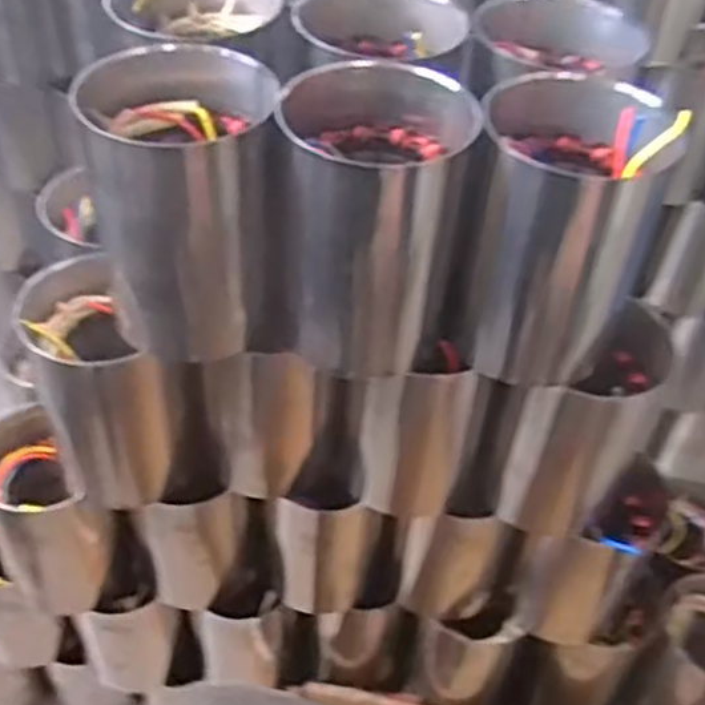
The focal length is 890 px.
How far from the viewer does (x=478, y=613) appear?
0.661 m

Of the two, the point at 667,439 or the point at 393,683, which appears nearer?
the point at 393,683

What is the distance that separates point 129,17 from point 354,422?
0.259m

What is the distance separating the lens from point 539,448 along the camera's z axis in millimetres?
533

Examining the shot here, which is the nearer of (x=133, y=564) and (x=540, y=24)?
(x=540, y=24)

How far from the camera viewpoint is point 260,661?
2.305ft

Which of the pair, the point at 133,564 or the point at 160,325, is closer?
the point at 160,325

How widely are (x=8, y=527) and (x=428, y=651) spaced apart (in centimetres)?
33.9

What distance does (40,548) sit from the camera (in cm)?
59.2

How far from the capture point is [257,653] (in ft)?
2.283

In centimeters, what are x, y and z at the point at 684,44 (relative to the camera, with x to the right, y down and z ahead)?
(27.5, -25.5, 74.8)

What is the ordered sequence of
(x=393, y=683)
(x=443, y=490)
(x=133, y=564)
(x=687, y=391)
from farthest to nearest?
(x=687, y=391) → (x=393, y=683) → (x=133, y=564) → (x=443, y=490)

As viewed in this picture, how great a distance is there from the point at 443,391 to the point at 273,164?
0.167 meters

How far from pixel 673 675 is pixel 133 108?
56.3cm

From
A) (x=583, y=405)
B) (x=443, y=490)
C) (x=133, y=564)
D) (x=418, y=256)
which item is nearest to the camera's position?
(x=418, y=256)

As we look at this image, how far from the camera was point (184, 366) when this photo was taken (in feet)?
1.654

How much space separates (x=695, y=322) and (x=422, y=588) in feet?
1.446

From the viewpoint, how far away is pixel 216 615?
0.656 m

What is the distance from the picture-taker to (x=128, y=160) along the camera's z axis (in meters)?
0.401

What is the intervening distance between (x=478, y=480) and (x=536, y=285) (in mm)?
163

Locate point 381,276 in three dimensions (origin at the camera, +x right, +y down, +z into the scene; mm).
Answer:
(14, -38, 444)

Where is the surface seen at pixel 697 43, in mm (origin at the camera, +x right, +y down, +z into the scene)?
(288, -258, 754)

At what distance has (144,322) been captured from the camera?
0.470m
